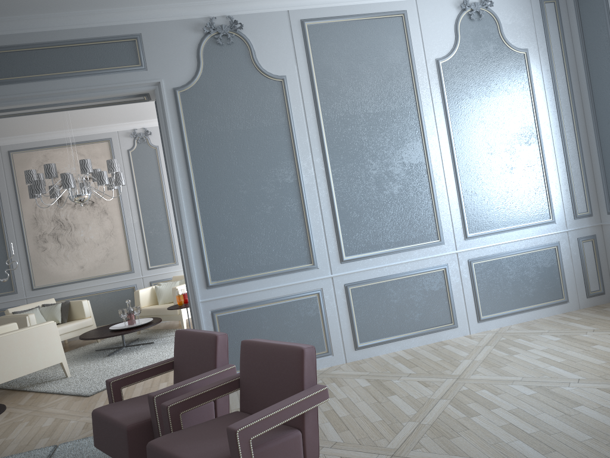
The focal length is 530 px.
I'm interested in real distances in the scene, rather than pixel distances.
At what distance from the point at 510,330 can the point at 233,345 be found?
83.9 inches

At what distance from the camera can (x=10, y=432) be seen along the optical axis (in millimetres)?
3640

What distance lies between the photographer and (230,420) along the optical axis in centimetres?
224

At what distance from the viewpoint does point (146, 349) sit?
220 inches

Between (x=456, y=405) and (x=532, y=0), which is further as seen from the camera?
(x=532, y=0)

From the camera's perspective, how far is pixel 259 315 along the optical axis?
383 cm

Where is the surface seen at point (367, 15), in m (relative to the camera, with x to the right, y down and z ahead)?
(0.48, -1.56, 4.03)

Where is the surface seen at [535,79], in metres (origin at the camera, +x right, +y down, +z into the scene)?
(1.88, -1.15, 4.32)

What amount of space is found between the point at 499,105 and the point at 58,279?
5.78 meters

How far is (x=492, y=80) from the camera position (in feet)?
13.9

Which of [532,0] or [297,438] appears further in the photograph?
[532,0]

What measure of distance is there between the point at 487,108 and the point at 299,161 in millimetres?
1603

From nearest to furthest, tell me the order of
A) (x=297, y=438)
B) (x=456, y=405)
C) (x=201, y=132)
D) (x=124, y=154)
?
(x=297, y=438) → (x=456, y=405) → (x=201, y=132) → (x=124, y=154)

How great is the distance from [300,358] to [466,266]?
2431 millimetres

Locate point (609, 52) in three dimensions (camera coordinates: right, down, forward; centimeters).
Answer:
(234, -128, 406)

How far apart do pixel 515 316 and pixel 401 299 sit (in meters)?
0.99

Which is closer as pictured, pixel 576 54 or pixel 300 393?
pixel 300 393

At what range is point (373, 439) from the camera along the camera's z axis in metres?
2.62

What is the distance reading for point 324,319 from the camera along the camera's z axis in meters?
3.93

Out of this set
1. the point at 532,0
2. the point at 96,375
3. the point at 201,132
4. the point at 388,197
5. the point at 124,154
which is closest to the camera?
the point at 201,132

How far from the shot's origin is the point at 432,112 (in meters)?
4.14

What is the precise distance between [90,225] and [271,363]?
18.2ft

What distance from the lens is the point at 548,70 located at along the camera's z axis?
4350mm
